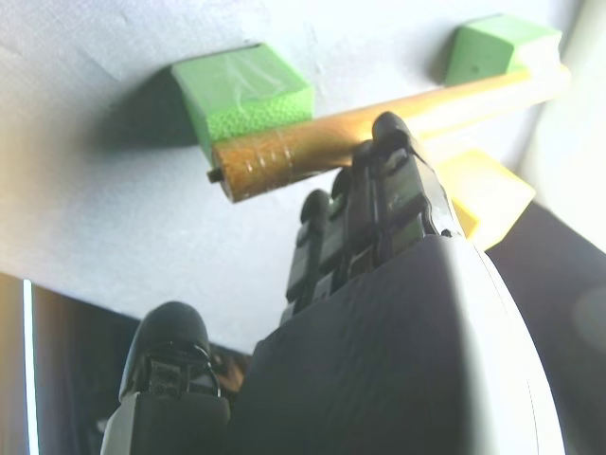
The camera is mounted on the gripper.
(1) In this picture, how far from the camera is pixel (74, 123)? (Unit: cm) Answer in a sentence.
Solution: Pixel (74, 123) appears at a camera distance of 17.3 cm.
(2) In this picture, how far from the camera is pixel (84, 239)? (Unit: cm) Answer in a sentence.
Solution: Pixel (84, 239) appears at a camera distance of 21.9 cm.
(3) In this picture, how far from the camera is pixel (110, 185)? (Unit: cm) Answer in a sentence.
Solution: Pixel (110, 185) appears at a camera distance of 20.5 cm.
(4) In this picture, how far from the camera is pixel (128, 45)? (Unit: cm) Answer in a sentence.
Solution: Pixel (128, 45) appears at a camera distance of 16.3 cm.
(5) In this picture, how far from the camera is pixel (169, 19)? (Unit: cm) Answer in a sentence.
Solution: Pixel (169, 19) appears at a camera distance of 16.6 cm.
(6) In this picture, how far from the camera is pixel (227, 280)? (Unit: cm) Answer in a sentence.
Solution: Pixel (227, 280) appears at a camera distance of 32.4 cm.
